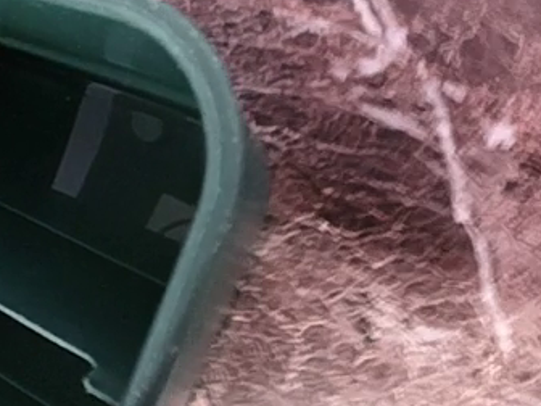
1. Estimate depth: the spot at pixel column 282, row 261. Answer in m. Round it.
~0.16 m
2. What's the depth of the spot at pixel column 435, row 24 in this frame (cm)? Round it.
~15 cm
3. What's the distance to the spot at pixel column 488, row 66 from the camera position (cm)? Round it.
~15 cm
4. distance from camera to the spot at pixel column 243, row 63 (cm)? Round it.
~16 cm
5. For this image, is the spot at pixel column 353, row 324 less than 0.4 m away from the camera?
yep
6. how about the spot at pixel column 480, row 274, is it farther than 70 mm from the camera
yep
